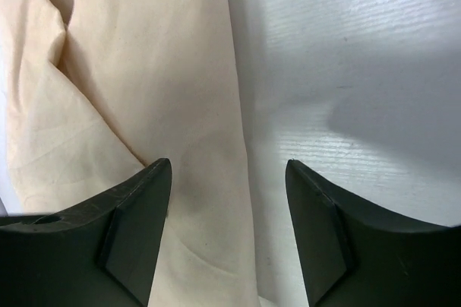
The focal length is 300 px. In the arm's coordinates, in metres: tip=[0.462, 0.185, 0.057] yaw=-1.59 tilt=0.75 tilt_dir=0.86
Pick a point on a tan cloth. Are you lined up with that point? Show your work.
Tan cloth: pixel (124, 86)
Spot straight below the gripper: (264, 131)
Gap right in the image: about -0.078 m
Gap up in the image: about 0.022 m
Image right, in the arm's axes = (cos(yaw), sin(yaw)) = (cos(-1.59), sin(-1.59)) = (-0.019, -1.000)
Image up, in the arm's axes = (-sin(yaw), cos(yaw)) = (1.000, -0.019)
Move = gap right * image right + gap up * image up = -0.078 * (-0.019, -1.000) + 0.022 * (1.000, -0.019) = (0.023, 0.078) m
Goal = tip + move = (0.462, 0.185) + (0.023, 0.078) = (0.485, 0.263) m
Length of the move = sqrt(0.023^2 + 0.078^2) = 0.081 m
Lined up (within 0.02 m)? 0.081 >= 0.02, so no
